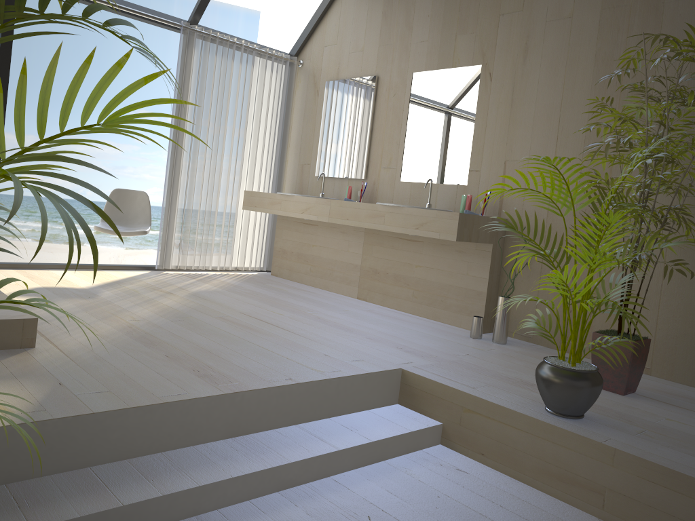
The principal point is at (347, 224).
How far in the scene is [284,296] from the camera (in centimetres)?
459

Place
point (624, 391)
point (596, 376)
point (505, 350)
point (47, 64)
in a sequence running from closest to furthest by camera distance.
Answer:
1. point (596, 376)
2. point (624, 391)
3. point (505, 350)
4. point (47, 64)

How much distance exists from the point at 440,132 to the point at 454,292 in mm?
1214

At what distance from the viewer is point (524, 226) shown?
3.93m

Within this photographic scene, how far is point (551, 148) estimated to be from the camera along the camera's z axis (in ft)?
12.6

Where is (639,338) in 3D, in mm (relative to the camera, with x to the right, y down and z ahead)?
(1374, 539, 2831)

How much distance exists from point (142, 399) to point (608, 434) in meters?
1.69

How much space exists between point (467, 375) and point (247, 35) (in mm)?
14241

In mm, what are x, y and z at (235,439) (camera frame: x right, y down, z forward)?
(-416, 796, 2226)

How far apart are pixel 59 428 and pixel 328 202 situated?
2.97 metres

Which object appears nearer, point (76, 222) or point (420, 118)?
point (420, 118)

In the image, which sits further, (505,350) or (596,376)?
(505,350)

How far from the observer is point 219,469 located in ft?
6.47

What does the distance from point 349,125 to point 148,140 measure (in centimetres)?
1081

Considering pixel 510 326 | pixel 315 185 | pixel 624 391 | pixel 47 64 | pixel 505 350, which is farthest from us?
pixel 47 64

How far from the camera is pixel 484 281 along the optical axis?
3.98m

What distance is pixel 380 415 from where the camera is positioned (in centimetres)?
267

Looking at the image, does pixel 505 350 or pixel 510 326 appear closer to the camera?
pixel 505 350

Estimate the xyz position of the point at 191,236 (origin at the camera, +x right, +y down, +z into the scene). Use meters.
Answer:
(-1.37, 0.10, 5.24)

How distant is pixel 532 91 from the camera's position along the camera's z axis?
396 centimetres

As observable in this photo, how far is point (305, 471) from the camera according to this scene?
83.9 inches

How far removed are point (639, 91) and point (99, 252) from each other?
45.0 ft

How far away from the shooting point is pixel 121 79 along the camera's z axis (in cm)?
1439
